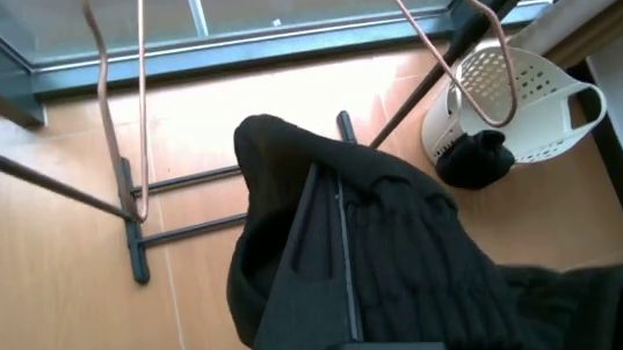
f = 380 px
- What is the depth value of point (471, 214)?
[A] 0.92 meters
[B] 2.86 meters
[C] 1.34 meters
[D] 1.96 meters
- [C]
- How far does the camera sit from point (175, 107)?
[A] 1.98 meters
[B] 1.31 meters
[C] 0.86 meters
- [B]
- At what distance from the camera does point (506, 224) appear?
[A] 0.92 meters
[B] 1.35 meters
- [B]
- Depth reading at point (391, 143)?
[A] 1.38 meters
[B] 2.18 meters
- [A]
